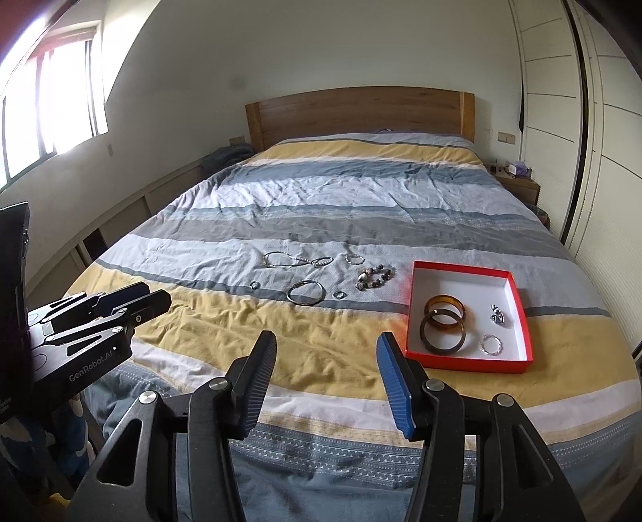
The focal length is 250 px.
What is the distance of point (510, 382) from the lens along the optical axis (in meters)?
0.263

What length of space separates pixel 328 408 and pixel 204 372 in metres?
0.205

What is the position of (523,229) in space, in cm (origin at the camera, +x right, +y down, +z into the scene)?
(60.7, -13.7, 58.1)

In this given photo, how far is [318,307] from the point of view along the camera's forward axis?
1.450ft

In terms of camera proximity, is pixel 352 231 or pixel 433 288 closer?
pixel 433 288

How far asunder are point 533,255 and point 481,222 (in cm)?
20.5

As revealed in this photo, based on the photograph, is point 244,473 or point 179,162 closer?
point 244,473

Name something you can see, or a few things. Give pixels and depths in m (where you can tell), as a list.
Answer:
- small silver ring (490, 344)
- red tray (466, 363): 0.287 m
- silver charm (498, 314): 0.352 m

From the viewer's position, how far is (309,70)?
1477mm

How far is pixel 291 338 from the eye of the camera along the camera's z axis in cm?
38.8

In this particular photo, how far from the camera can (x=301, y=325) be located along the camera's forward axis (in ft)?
1.344

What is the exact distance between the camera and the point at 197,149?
1.793 metres

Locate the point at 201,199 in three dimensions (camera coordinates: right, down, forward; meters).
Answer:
(-0.612, -0.360, 1.058)

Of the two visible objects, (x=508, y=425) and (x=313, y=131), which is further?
(x=313, y=131)

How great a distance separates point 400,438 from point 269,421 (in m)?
0.162

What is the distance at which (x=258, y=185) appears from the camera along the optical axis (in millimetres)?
1089

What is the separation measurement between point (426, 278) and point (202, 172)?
217.4 cm

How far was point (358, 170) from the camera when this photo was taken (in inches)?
44.27
